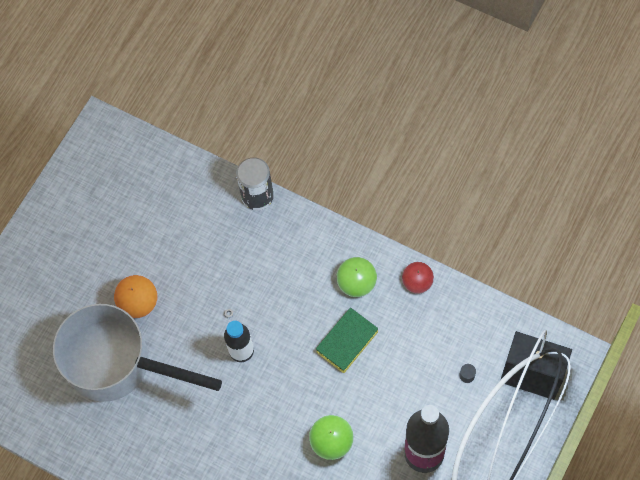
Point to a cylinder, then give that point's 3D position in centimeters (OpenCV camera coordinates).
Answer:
(467, 373), at (28.1, 25.4, 263.0)

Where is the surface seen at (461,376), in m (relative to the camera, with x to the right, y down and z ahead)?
(0.270, 0.260, 2.636)

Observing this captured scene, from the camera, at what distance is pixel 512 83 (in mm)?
3700

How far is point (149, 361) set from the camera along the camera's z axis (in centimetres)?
259.3

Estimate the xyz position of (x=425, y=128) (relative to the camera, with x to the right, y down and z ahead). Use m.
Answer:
(0.280, -0.295, 3.661)

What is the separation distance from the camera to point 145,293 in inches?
105.15

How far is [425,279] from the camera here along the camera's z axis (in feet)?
8.790

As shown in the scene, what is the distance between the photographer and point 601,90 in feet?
12.080

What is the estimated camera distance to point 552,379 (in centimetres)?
252.1

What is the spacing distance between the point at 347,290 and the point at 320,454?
32.6 centimetres

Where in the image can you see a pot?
(110, 355)

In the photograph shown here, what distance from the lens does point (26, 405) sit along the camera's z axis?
267.2 cm

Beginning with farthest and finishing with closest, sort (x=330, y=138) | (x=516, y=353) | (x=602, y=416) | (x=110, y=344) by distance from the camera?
(x=330, y=138), (x=602, y=416), (x=110, y=344), (x=516, y=353)

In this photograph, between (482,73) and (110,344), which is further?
(482,73)

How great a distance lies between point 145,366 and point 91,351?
0.164 metres

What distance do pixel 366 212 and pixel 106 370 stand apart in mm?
1090

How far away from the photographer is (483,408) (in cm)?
239.9

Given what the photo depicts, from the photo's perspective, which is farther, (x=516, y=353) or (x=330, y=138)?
(x=330, y=138)

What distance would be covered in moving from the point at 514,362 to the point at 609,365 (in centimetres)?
17.8
